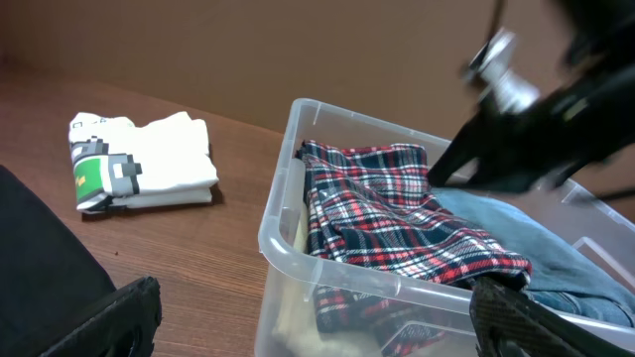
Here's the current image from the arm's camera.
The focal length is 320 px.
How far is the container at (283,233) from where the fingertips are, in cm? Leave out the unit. 8.4
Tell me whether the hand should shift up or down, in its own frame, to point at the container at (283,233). down
